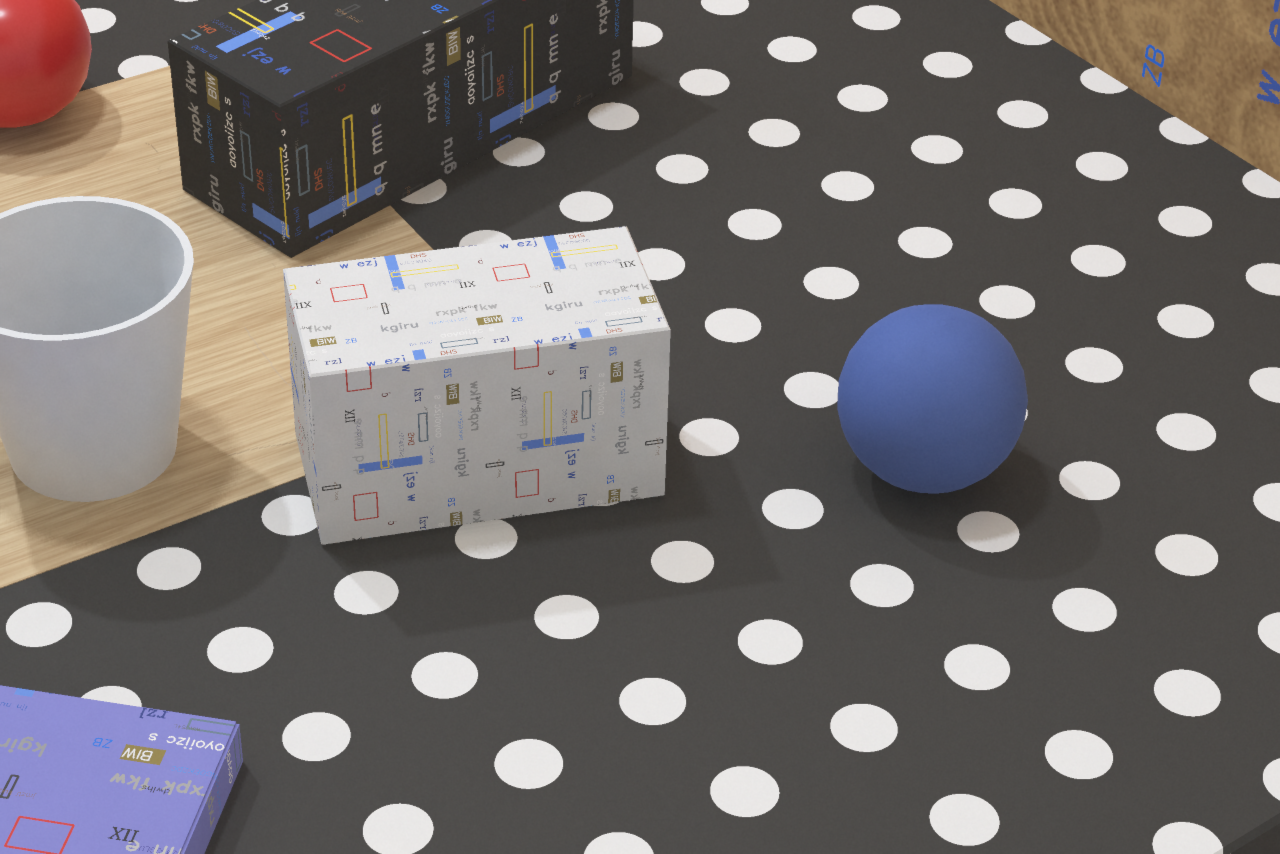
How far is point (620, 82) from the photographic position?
1.174 metres

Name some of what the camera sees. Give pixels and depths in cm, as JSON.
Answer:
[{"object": "box", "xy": [477, 383], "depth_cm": 90.6}, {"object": "cup", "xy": [101, 381], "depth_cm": 90.8}]

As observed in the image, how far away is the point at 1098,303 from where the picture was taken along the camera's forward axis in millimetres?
1055

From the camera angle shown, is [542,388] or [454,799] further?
[542,388]

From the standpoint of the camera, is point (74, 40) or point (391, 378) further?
point (74, 40)

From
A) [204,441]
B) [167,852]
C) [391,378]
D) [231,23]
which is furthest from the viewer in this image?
[231,23]

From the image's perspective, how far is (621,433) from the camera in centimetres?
93.5

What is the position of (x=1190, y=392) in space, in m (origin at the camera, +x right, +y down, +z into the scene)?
(0.206, -0.013, 1.013)

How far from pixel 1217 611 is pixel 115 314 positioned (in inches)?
15.87

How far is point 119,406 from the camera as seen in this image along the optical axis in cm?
92.0

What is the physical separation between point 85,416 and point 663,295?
0.802ft

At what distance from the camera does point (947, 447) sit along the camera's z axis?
92.4 cm

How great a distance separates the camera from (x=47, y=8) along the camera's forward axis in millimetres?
1103

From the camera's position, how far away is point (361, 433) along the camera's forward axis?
0.907 m

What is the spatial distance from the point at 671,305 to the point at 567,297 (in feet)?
0.426

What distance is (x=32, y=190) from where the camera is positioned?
3.606 feet

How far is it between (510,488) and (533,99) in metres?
0.251

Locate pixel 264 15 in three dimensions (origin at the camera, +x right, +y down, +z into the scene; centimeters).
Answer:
(-14.9, -16.3, 107.2)
